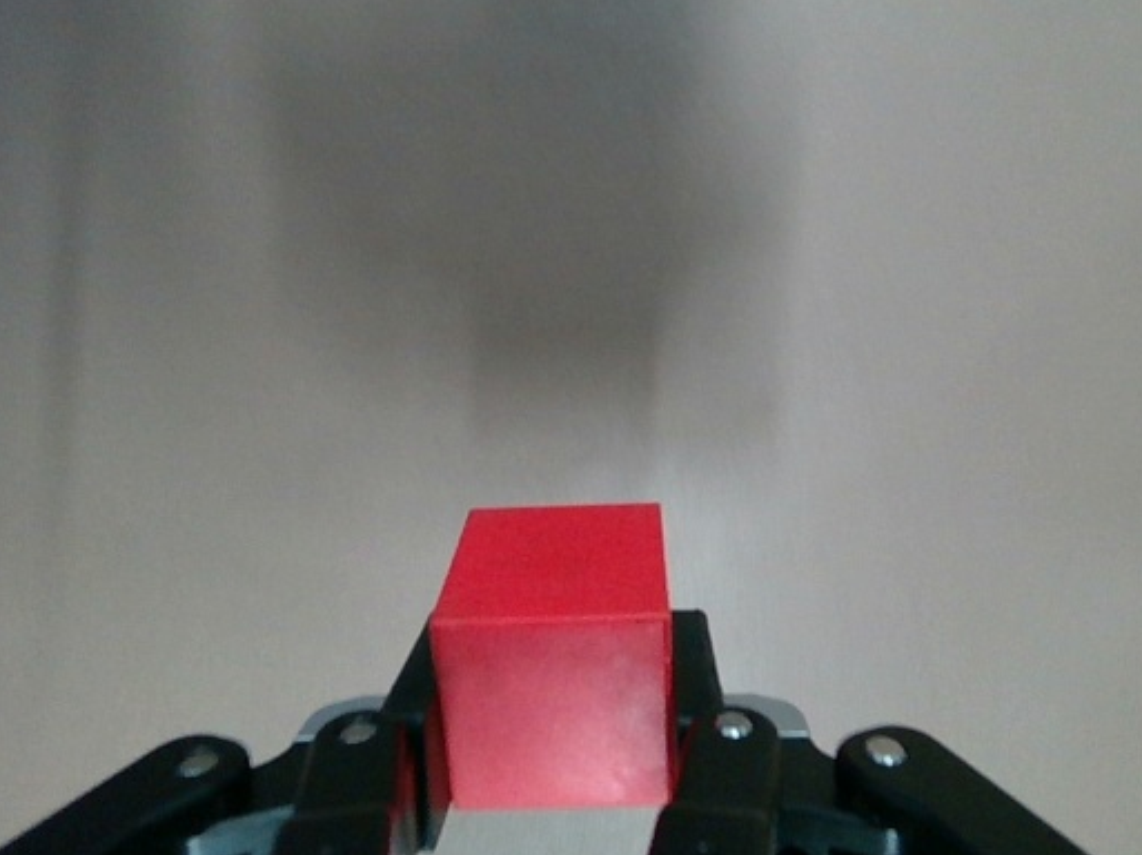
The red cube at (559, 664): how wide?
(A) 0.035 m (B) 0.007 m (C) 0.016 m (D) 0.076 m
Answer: A
